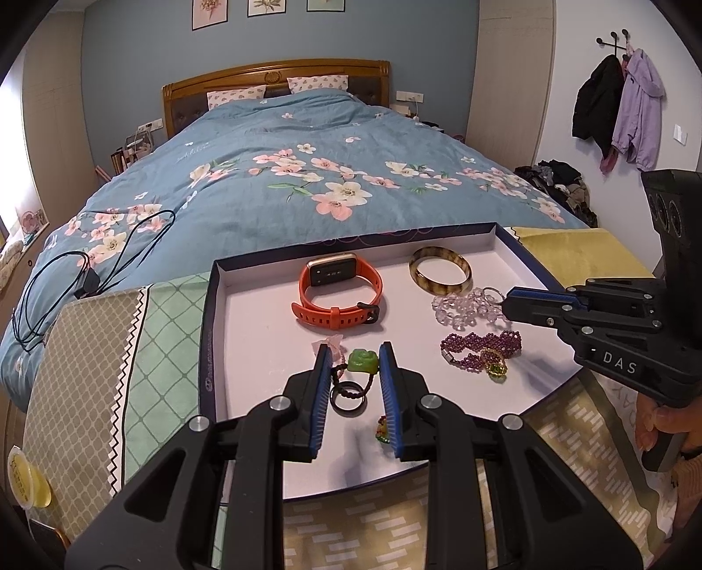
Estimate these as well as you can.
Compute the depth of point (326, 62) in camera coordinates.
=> 152.5 cm.
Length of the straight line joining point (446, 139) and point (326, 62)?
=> 125.9 cm.
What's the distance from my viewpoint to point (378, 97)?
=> 176.1 cm.
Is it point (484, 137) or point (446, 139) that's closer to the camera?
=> Point (446, 139).
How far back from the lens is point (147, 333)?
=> 18.1 cm.
